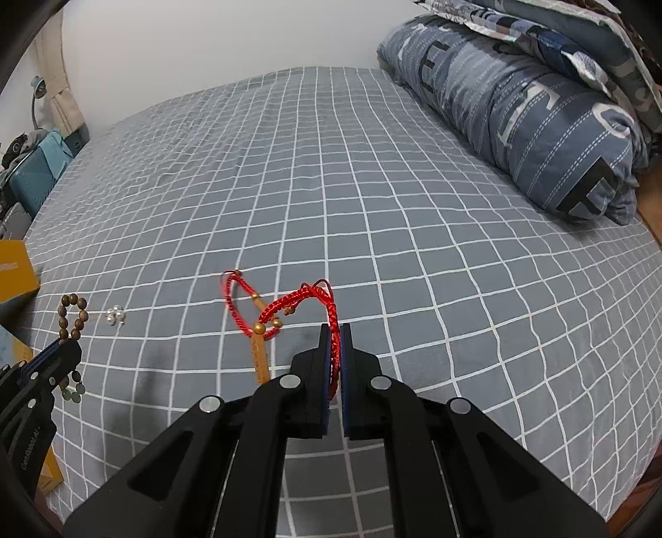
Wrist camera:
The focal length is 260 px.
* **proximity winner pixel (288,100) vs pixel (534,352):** pixel (534,352)
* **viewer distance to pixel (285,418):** 6.6 centimetres
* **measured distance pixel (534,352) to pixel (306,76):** 94.8 centimetres
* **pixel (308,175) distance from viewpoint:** 38.5 centimetres
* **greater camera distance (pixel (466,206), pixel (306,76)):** pixel (306,76)
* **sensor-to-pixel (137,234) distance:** 31.1 centimetres
